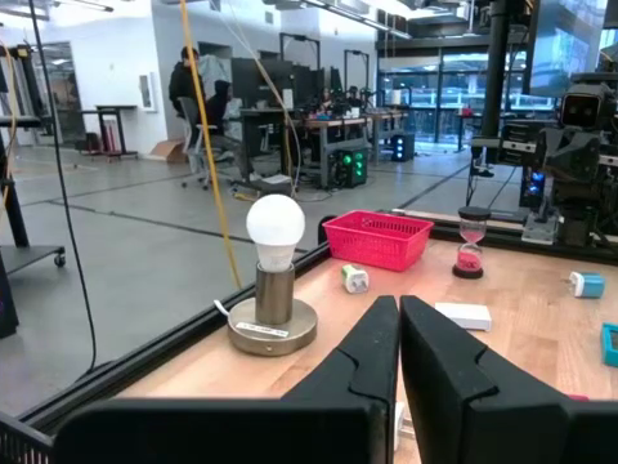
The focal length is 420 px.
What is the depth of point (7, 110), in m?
2.42
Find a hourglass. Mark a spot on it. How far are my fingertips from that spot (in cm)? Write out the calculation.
Where the fingertips would meet: pixel (394, 309), depth ≈ 11.0 cm
Hourglass: pixel (474, 214), depth ≈ 59.5 cm
Ahead = object depth - fingertip depth = 59.5 - 11.0 = 48.5 cm
Right of the fingertips ≈ 15.9 cm
Down from the fingertips ≈ -5.0 cm
Distance = √(ahead² + right² + down²) = √(48.5² + 15.9² + (-5.0)²) = 51.3 cm
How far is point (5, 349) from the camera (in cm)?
182.7
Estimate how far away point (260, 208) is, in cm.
41.0
